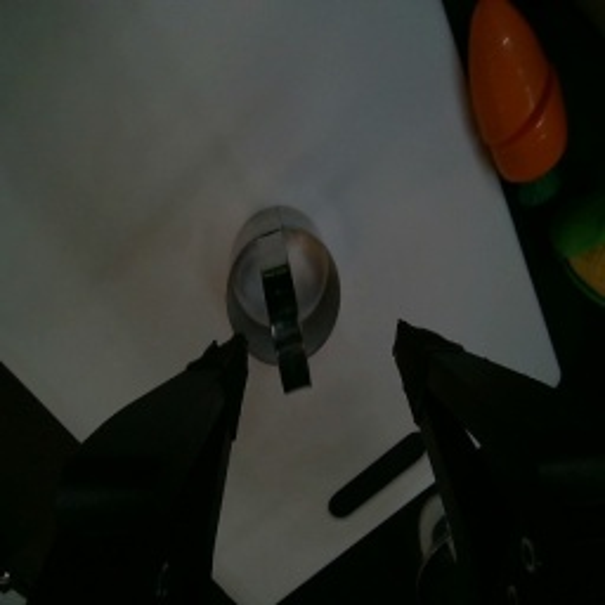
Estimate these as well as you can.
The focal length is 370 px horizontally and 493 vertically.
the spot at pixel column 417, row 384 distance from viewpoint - 12.8 centimetres
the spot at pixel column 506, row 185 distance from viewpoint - 22.8 centimetres
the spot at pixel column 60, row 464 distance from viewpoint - 24.5 centimetres
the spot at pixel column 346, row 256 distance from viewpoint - 22.9 centimetres
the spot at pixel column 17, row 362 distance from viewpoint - 22.2 centimetres
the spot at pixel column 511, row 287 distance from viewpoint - 24.9 centimetres
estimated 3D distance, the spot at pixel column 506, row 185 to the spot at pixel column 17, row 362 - 30.9 centimetres
